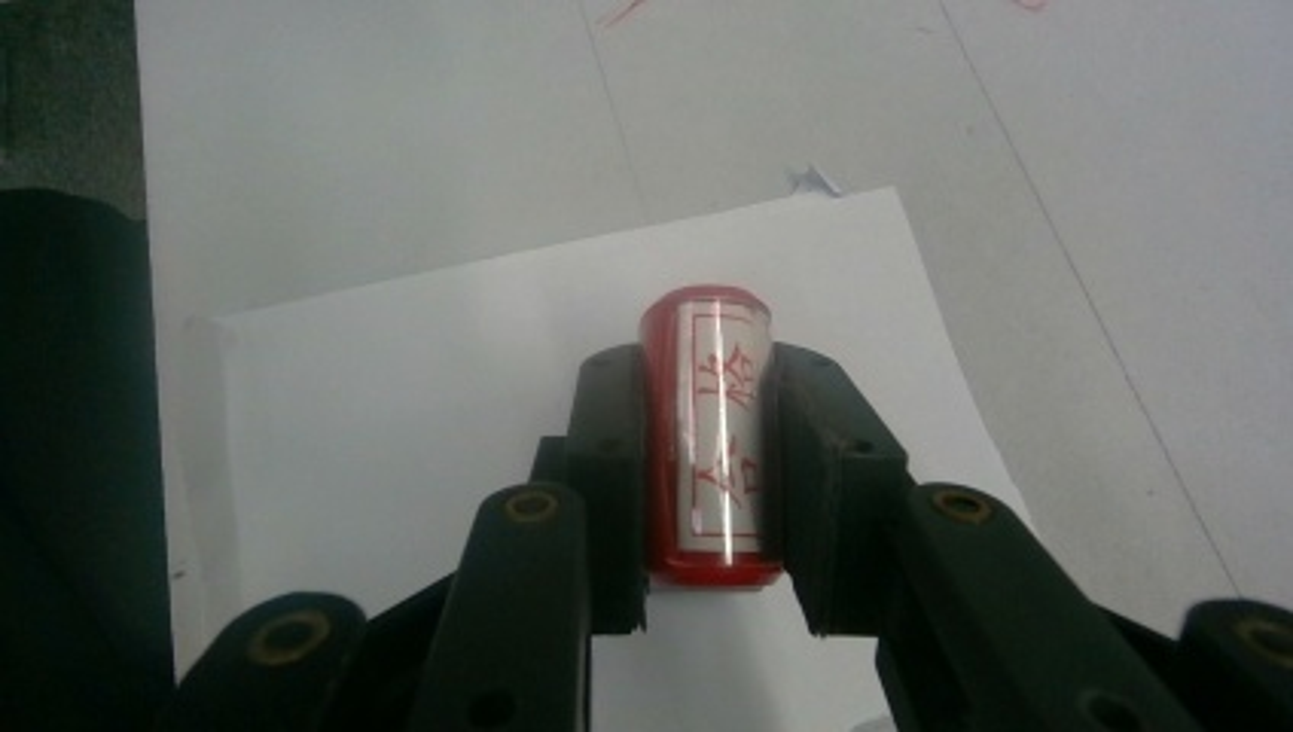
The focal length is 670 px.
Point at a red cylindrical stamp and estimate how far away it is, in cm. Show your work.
Position in the image: (705, 340)
Edges: (704, 287), (715, 583)
Size in the image = √((715 - 704)² + (583 - 287)²) = 296 px
Physical size ≈ 4.0 cm
Depth = focal length · physical size / size in the image = 670 · 4.0 / 296 = 9.1 cm
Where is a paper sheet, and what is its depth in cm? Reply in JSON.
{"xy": [401, 379], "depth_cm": 13.3}
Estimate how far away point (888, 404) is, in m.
0.136
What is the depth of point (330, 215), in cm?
14.7
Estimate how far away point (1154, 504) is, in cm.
13.5
